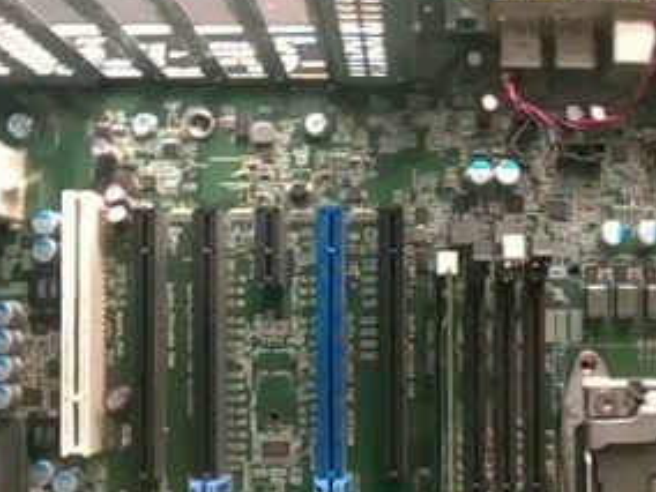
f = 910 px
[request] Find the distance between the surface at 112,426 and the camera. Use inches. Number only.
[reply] 12.5
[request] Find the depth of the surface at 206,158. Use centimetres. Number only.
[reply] 32.5
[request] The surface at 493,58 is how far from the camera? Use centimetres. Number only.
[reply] 31.7
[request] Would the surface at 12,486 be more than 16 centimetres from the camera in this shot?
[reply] yes
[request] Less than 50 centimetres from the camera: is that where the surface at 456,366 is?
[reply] yes
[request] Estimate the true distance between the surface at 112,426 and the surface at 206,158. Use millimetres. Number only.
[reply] 97
